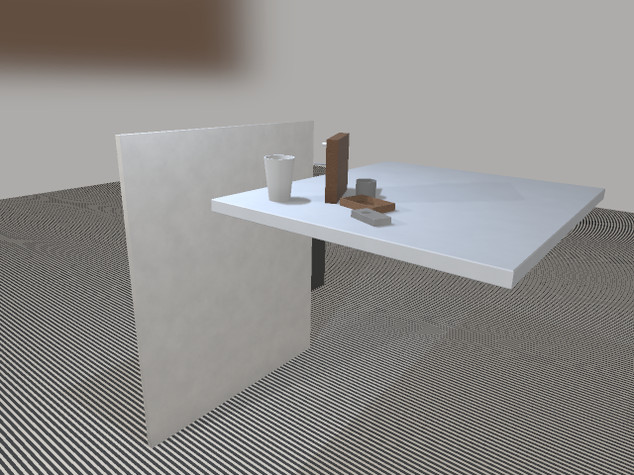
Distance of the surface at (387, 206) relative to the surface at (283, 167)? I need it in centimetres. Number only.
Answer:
23.9
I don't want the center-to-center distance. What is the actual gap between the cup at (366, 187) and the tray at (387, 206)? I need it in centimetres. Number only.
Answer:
2.3
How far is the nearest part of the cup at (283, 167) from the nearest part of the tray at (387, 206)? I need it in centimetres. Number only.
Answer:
11.5
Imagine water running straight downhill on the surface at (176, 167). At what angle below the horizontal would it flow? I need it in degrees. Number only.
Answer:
90
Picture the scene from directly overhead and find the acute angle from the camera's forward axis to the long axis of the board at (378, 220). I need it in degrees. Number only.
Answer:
30
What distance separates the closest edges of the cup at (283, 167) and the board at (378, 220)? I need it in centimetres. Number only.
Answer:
17.9
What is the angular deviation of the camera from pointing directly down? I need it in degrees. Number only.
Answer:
72
